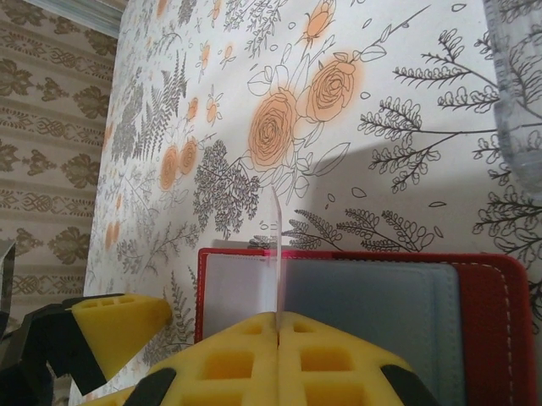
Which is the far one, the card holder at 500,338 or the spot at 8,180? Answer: Looks like the spot at 8,180.
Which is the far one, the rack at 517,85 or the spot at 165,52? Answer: Looks like the spot at 165,52.
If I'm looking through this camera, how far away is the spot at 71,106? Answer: That's 24.6in.
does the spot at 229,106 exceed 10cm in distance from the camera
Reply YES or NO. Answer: YES.
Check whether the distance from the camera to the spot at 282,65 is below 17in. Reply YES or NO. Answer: YES.
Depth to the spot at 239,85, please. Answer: Approximately 8.1in.
